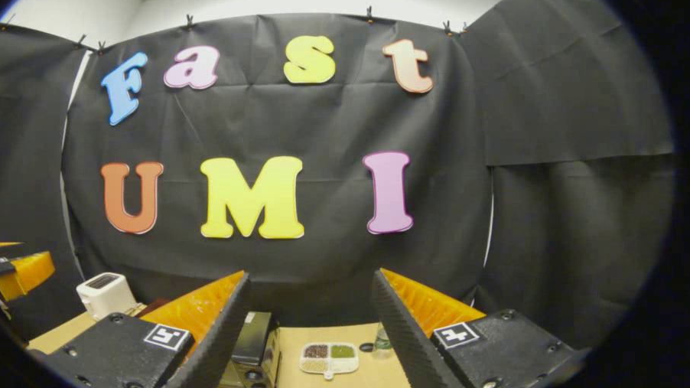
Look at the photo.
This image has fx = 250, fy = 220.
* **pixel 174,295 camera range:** 620 mm.
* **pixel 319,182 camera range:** 735 mm.
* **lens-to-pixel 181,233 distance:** 647 mm.
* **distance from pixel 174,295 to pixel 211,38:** 1078 mm.
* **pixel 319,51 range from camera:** 720 mm.
